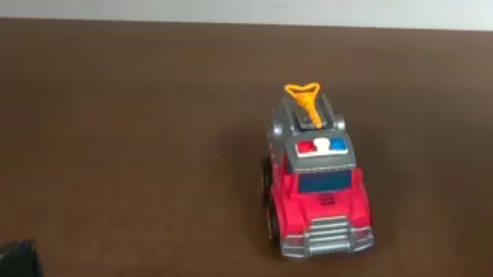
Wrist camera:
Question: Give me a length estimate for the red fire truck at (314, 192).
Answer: 107 millimetres.

